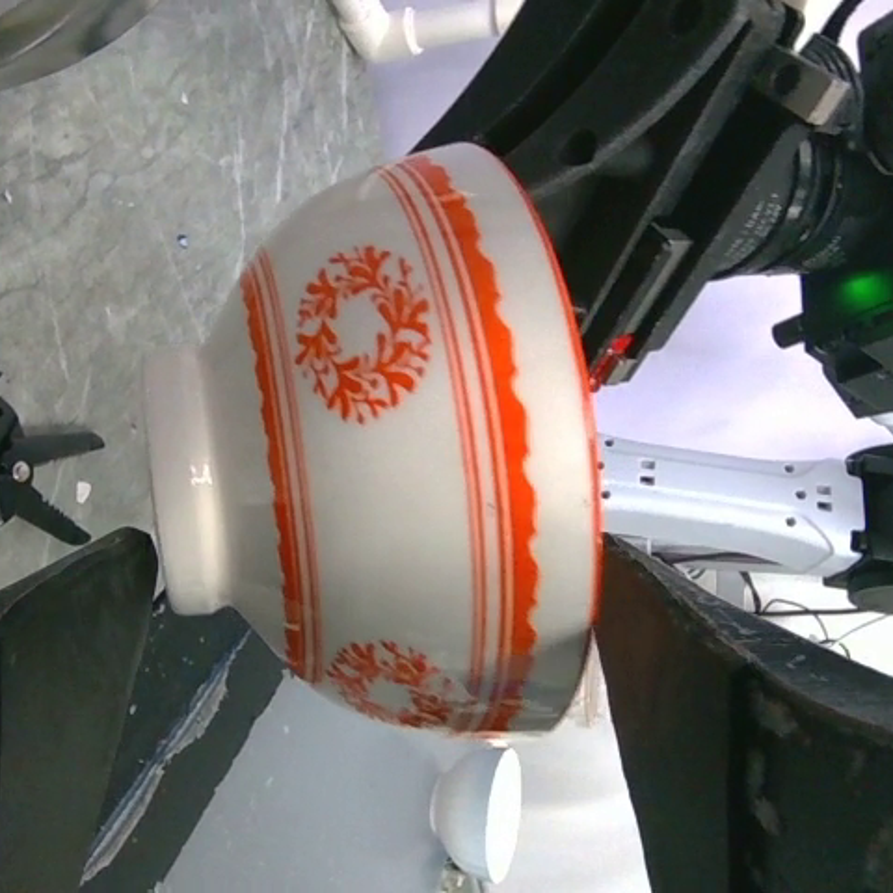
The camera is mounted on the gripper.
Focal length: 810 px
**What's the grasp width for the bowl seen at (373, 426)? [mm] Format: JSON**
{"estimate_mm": 69}

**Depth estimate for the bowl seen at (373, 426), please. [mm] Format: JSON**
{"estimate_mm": 113}

